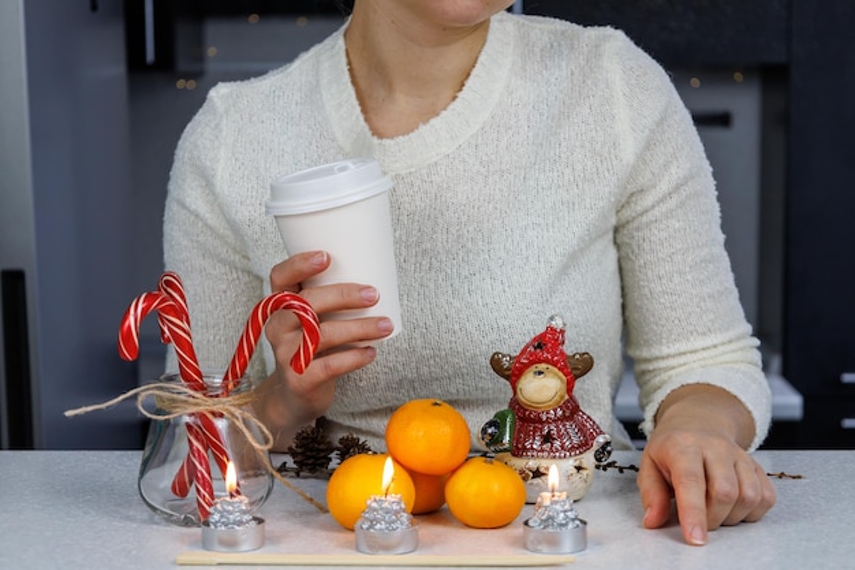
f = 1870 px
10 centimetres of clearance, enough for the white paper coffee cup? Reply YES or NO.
YES
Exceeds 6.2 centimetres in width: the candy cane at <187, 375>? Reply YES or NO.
NO
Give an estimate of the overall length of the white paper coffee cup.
12 centimetres
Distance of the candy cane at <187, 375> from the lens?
118 centimetres
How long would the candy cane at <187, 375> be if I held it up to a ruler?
14 centimetres
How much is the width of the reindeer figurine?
7 centimetres
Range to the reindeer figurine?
122 centimetres
